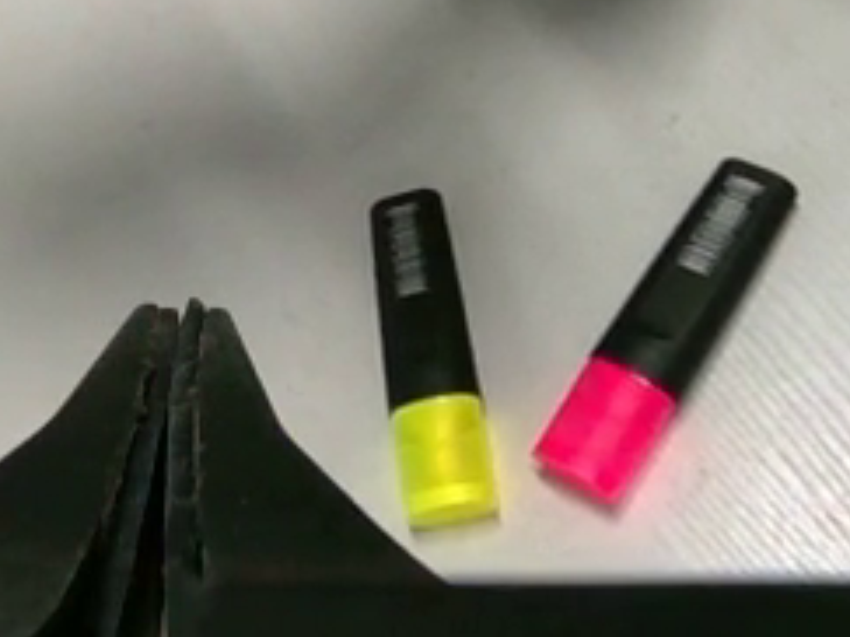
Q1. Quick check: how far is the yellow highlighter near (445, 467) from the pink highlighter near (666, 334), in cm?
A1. 7.0 centimeters.

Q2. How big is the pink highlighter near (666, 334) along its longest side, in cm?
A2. 10.5 centimeters.

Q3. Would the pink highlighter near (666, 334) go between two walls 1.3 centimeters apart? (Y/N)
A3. N.

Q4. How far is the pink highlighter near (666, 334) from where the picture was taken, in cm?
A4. 37.2 centimeters.

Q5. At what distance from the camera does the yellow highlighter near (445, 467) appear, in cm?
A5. 38.1 centimeters.

